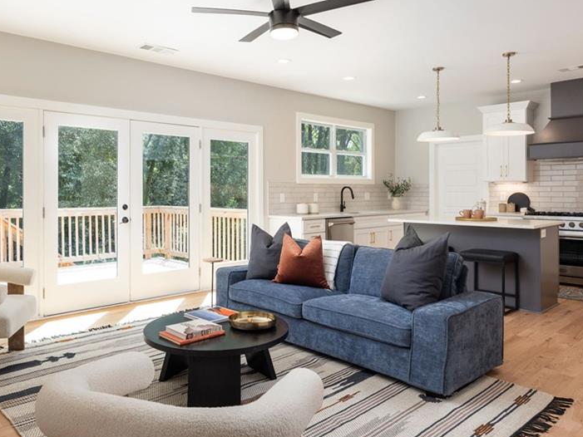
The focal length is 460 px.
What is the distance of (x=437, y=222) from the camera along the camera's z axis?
5.11 metres

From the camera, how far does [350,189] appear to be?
7731 millimetres

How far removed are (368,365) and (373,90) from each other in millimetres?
4758

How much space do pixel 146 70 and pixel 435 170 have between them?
513 centimetres

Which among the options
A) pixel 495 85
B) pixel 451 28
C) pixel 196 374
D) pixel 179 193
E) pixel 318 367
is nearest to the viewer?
pixel 196 374

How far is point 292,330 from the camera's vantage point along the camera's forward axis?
356 cm

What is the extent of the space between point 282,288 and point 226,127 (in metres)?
2.84

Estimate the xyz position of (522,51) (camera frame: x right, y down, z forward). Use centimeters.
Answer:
(242, -176, 498)

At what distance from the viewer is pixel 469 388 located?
298 cm

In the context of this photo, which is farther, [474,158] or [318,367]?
[474,158]

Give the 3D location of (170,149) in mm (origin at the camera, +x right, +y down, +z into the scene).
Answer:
(-1420, -811, 5297)

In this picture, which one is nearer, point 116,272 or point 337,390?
point 337,390

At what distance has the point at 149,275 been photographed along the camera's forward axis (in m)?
5.17

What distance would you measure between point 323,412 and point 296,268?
139cm

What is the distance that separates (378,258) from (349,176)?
4.32 meters

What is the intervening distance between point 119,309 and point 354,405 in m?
2.97

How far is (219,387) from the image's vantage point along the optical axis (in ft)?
8.03

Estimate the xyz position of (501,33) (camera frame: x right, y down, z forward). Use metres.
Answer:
(1.95, -1.73, 4.41)

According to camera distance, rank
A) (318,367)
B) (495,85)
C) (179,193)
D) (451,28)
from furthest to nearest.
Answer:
(495,85) > (179,193) > (451,28) > (318,367)

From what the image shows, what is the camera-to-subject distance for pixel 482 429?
8.14ft

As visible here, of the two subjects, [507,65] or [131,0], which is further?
[507,65]

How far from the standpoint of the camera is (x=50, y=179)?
4.36 m

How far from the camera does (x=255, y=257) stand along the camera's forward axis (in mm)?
4098
